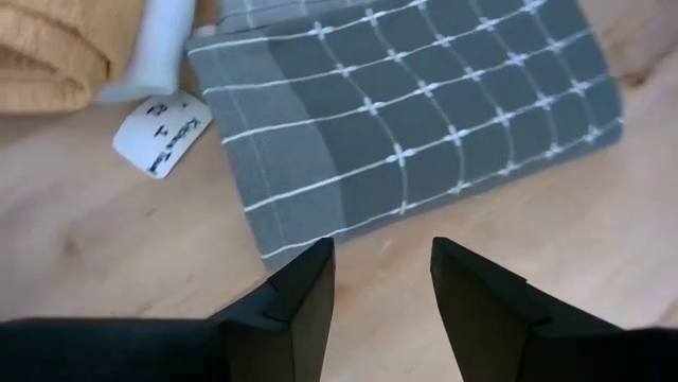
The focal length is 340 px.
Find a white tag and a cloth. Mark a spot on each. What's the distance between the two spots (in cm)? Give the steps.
White tag: at (161, 128), depth ≈ 19.6 cm
Cloth: at (394, 104), depth ≈ 18.8 cm
Offset across the image ≈ 13.3 cm
Depth offset = 19.6 − 18.8 = 0.8 cm
Distance = √(offset across the image² + depth offset²) = √(13.3² + 0.8²) = 13.3 cm
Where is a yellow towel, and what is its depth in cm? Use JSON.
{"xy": [67, 37], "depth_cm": 13.6}
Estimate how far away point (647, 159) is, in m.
0.261
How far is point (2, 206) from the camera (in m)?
0.176
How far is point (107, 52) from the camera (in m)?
0.146
